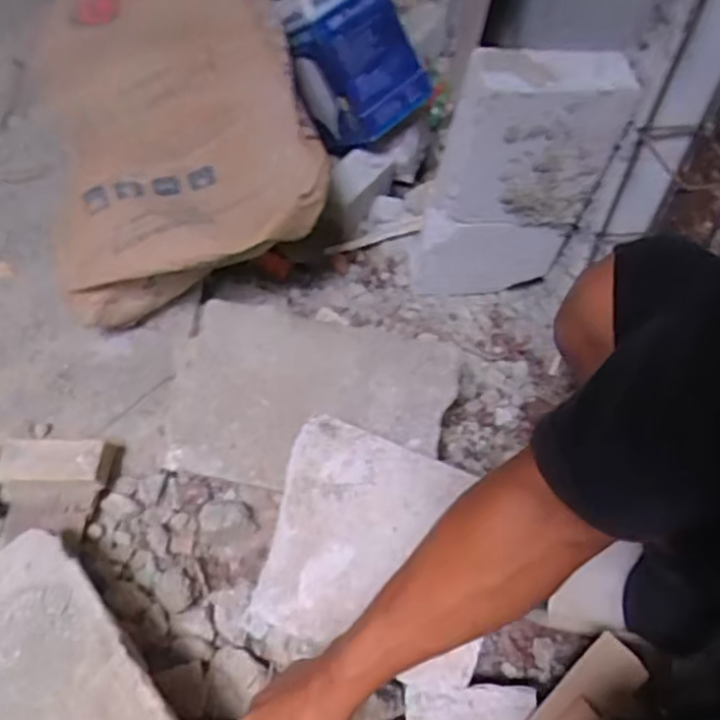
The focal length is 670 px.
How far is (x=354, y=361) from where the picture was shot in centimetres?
75.6

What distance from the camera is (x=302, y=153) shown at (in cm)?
82.4

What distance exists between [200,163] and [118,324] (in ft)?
0.79

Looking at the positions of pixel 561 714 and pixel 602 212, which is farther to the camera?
pixel 602 212

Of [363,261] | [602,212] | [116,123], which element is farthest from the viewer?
[363,261]

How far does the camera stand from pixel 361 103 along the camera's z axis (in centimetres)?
102.3

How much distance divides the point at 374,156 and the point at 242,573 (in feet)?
2.19

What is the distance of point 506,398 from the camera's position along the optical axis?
0.88 metres

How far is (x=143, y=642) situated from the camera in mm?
679

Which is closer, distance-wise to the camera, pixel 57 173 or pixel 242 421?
pixel 242 421

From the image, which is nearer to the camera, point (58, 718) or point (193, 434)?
point (58, 718)

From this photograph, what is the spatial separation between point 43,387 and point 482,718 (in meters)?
0.65

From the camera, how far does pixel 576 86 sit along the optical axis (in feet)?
2.33

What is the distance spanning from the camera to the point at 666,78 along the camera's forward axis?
2.204 ft

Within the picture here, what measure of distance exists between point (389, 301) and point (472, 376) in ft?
0.57

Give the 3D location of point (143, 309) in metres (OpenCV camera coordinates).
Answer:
(-0.293, -0.069, 0.908)

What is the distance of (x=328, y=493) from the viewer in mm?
631

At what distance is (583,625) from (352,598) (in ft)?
0.80

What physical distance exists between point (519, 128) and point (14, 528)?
0.73 meters

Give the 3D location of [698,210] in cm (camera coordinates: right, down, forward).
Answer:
(52.5, -23.2, 103.9)

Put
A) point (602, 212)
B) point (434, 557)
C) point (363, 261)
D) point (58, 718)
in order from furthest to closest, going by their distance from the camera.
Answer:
1. point (363, 261)
2. point (602, 212)
3. point (58, 718)
4. point (434, 557)

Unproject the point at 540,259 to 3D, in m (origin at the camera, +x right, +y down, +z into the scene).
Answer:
(0.252, -0.141, 0.936)

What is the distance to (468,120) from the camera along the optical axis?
0.73m
